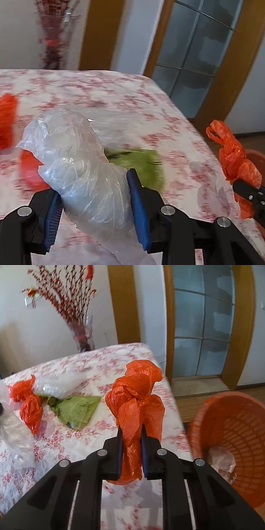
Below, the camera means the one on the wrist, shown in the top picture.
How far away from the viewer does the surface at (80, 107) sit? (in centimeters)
Close to 34.6 centimeters.
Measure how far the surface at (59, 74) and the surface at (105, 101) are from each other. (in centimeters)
I'd say 14.5 centimeters.
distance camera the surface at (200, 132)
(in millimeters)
Around 1912 millimeters.
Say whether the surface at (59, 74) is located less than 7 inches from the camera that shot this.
no
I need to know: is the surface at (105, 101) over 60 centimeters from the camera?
no
